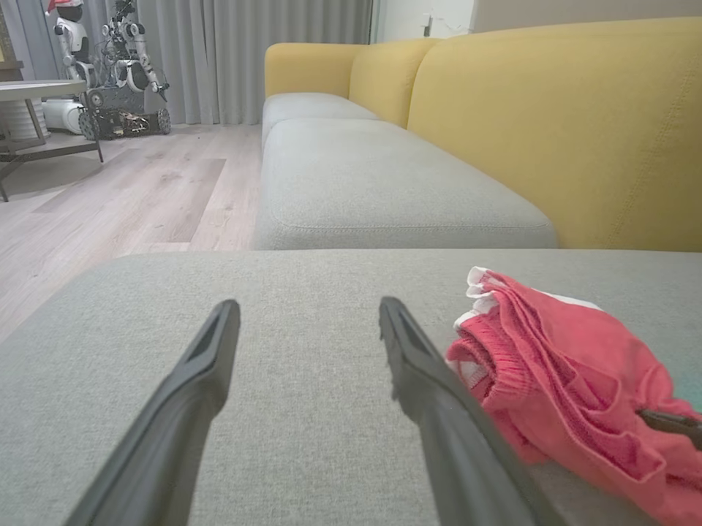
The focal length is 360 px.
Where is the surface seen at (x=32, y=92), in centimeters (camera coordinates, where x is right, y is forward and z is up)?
(-143.3, 143.8, 78.2)

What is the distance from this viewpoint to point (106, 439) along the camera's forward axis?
0.200 meters

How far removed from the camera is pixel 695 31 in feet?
1.886

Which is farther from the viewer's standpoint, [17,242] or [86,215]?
[86,215]

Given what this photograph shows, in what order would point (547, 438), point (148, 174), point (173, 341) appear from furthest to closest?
point (148, 174), point (173, 341), point (547, 438)

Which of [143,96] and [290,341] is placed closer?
[290,341]

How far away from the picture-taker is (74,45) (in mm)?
2575

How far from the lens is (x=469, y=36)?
1.260m

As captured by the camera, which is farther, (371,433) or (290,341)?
(290,341)

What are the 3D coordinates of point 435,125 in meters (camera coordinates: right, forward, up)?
(0.296, 1.332, 0.490)

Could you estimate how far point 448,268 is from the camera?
1.383ft

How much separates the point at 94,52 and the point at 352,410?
3.775m

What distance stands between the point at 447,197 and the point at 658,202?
33.5 centimetres

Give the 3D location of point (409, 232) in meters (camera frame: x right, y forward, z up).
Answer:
(0.098, 0.635, 0.052)

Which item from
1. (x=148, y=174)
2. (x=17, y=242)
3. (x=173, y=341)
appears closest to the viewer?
(x=173, y=341)

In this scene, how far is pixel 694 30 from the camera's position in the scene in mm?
578

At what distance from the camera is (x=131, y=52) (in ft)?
8.699

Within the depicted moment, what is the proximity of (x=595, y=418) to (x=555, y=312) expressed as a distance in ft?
0.318

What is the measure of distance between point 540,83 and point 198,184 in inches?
60.12

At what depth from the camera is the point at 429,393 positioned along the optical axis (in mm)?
78

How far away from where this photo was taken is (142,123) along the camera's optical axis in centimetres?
273.1

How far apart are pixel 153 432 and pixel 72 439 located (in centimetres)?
21.5

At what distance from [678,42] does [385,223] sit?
51.9 centimetres
